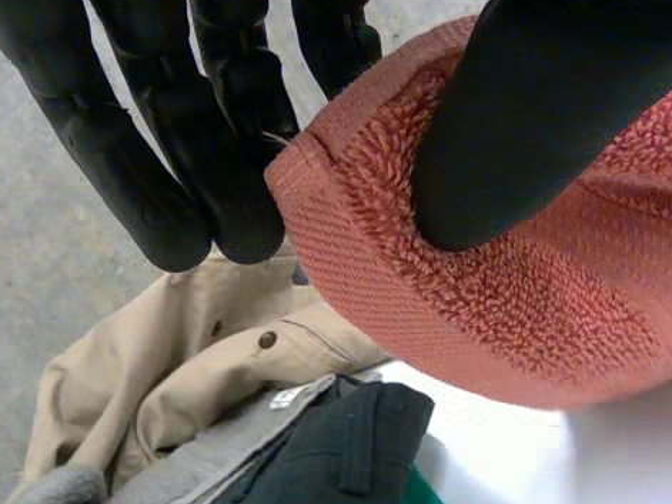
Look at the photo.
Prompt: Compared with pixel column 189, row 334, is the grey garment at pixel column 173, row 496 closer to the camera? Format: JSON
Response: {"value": true}

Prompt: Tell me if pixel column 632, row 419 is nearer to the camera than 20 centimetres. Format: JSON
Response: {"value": false}

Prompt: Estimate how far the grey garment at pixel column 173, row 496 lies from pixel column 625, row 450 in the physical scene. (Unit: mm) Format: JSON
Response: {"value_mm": 225}

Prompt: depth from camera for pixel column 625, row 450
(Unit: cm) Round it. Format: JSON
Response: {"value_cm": 25}

